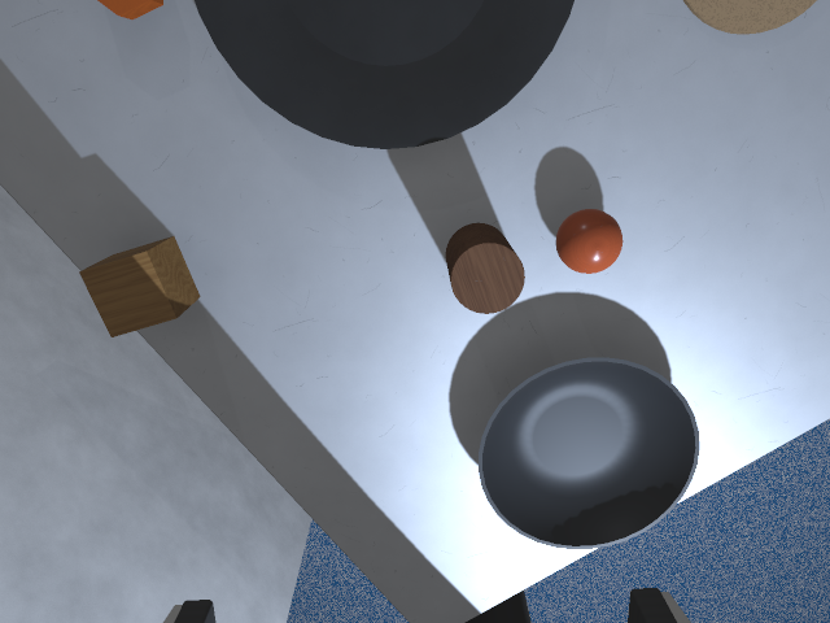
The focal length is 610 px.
Taken left-right from the claw, the block is located 17.3 cm to the left.
From the end effector fingertips to the bowl at x=589, y=453 it is 37.2 cm.
The point at x=331, y=342 lies to the gripper's left.
Lining my fingers up with the ball takes a sideways move of 11.0 cm to the right.
Measured at the fingertips, my distance to the cylinder is 25.5 cm.
